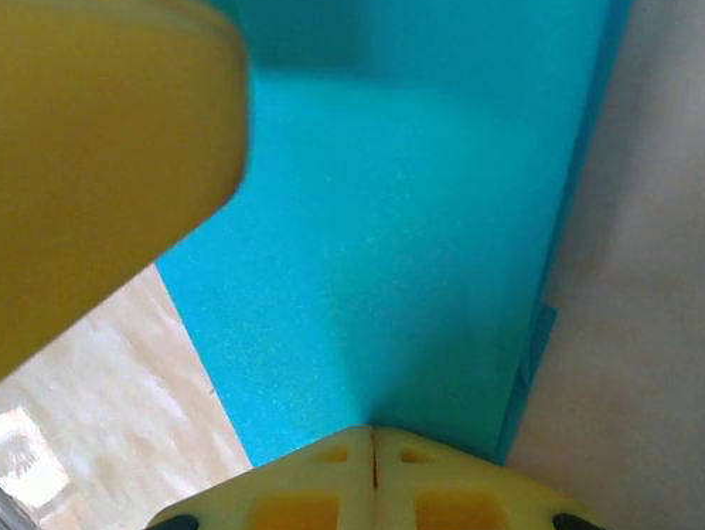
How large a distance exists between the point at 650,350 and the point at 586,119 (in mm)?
28

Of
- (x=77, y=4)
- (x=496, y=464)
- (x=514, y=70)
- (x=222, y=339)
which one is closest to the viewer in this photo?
(x=77, y=4)

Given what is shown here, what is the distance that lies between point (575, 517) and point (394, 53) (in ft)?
0.191

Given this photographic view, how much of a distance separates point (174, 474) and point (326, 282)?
0.084 m

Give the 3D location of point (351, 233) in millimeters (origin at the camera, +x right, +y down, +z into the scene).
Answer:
(0, -5, 81)

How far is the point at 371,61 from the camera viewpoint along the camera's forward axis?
6.8 cm

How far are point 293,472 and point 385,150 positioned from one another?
0.044m

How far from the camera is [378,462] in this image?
0.078 meters

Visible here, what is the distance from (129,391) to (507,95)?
0.120 m

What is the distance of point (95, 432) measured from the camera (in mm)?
162

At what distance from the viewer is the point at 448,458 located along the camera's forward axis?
0.078 meters

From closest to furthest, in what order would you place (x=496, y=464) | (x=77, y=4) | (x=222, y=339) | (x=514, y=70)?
(x=77, y=4), (x=514, y=70), (x=496, y=464), (x=222, y=339)

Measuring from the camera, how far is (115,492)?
0.166m

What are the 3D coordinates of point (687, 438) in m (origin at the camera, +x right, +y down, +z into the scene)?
(0.040, 0.021, 0.065)

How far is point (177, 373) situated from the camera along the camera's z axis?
0.126m

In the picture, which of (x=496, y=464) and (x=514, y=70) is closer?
(x=514, y=70)

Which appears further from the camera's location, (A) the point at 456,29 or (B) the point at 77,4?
(A) the point at 456,29

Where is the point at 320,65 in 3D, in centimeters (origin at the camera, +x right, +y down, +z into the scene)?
(-0.4, -2.6, 7.3)

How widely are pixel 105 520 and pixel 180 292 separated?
110 millimetres

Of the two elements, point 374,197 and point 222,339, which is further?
point 222,339

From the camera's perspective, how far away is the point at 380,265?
80mm

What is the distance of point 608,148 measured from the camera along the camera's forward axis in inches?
2.36

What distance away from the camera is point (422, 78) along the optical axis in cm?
6.5
